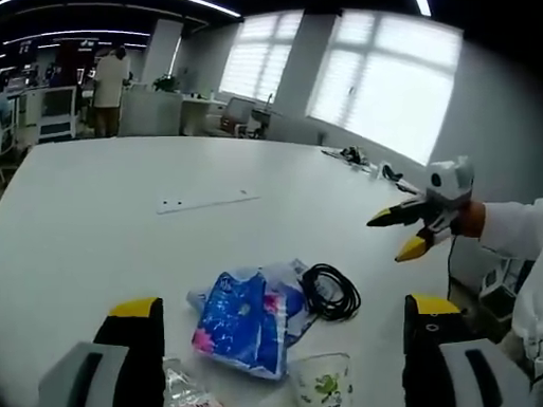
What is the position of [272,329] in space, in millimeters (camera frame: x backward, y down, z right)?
(-250, 159, -1)

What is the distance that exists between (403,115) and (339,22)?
1684mm

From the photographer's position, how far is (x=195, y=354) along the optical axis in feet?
0.68

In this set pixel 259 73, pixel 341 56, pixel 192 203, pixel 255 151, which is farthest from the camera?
pixel 259 73

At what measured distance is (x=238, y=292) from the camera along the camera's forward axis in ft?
0.89

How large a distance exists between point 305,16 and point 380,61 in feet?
5.07

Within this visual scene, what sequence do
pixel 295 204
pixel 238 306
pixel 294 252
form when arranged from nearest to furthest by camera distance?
pixel 238 306 → pixel 294 252 → pixel 295 204

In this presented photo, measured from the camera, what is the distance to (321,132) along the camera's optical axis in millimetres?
2797

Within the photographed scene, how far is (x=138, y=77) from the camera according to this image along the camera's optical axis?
4.29 m

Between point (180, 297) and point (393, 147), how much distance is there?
8.304ft

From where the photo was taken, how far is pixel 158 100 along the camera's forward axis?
1.34 meters

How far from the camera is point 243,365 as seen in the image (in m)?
0.17

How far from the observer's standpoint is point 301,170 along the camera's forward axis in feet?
3.23

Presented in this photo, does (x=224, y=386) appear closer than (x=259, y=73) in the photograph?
Yes

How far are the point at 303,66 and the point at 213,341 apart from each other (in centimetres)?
337.5

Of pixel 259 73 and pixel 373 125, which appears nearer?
pixel 373 125

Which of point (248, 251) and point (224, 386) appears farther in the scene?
point (248, 251)

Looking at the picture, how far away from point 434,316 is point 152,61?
20.308 ft

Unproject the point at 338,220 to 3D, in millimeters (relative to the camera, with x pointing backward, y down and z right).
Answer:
(-629, 50, 194)

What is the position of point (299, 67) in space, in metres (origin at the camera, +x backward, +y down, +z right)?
(-2.824, -2.007, 0.379)

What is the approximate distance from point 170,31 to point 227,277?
20.571 ft

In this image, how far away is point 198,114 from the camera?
3.24 metres

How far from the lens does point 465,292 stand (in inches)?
64.27
